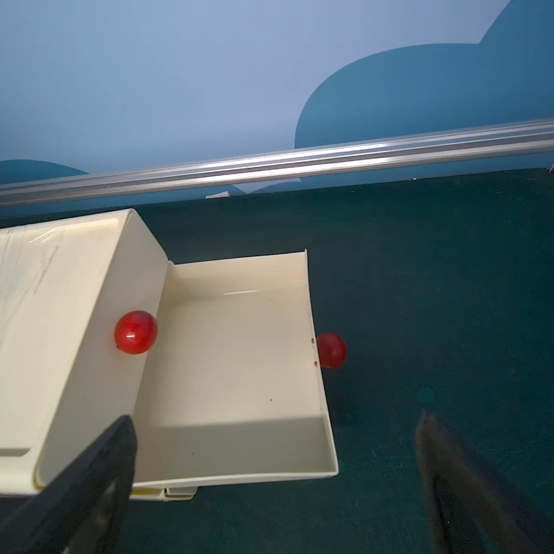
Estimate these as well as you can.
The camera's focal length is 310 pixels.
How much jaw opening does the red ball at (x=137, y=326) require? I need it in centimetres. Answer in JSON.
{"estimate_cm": 3.1}
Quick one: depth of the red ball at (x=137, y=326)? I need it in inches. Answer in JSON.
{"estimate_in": 9.6}
